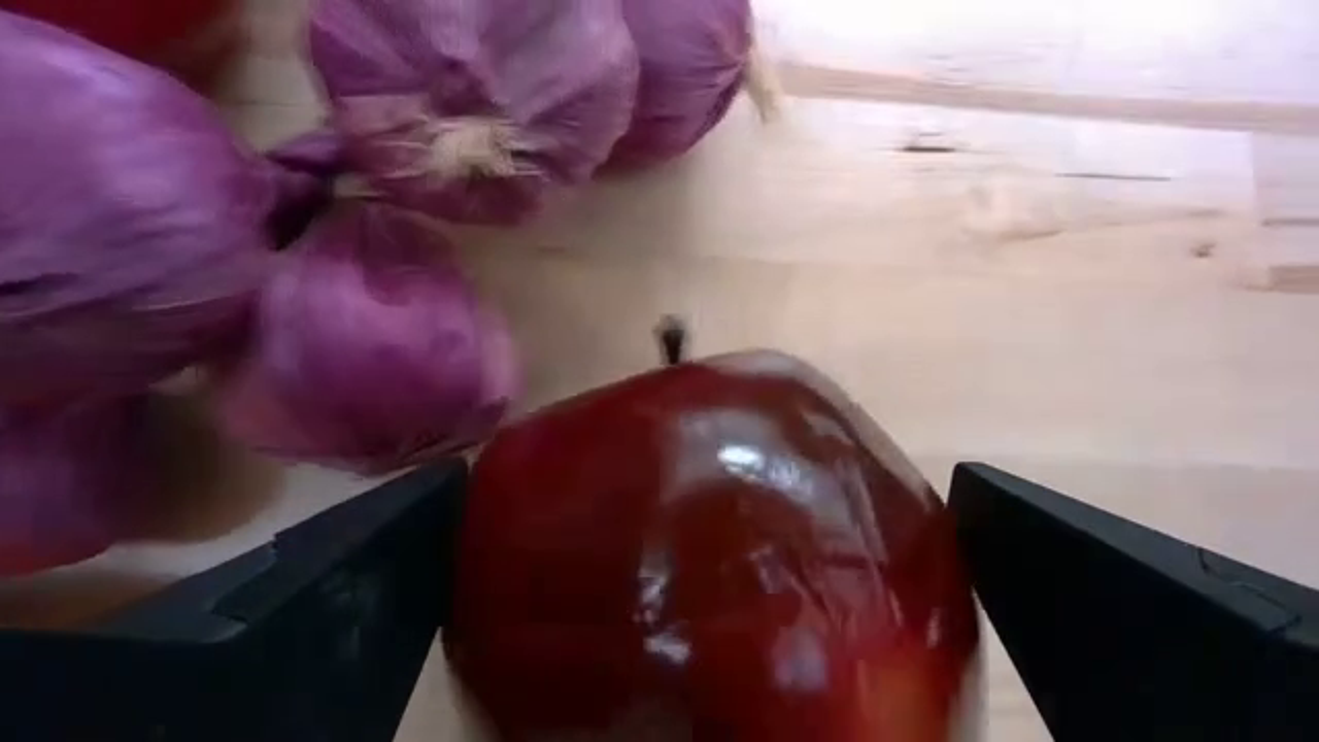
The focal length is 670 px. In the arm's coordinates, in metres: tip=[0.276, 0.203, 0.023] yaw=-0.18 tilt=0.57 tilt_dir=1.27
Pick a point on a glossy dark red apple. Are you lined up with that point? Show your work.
Glossy dark red apple: at (709, 547)
Going straight down, the gripper lands at: (725, 492)
Error right in the picture ≈ -0.008 m
Error up in the picture ≈ -0.008 m
Picture right, in the arm's axes = (cos(yaw), sin(yaw)) = (cos(-0.18), sin(-0.18)) = (0.984, -0.179)
Picture up, in the arm's axes = (-sin(yaw), cos(yaw)) = (0.179, 0.984)
Move = error right × picture right + error up × picture up = -0.008 × (0.984, -0.179) + (-0.008) × (0.179, 0.984) = (-0.009, -0.006) m
Target = tip + move = (0.276, 0.203) + (-0.009, -0.006) = (0.267, 0.197) m
Distance to move = √((-0.009)² + (-0.006)²) = 0.011 m
Lined up (within 0.02 m)? 0.011 < 0.02, so yes
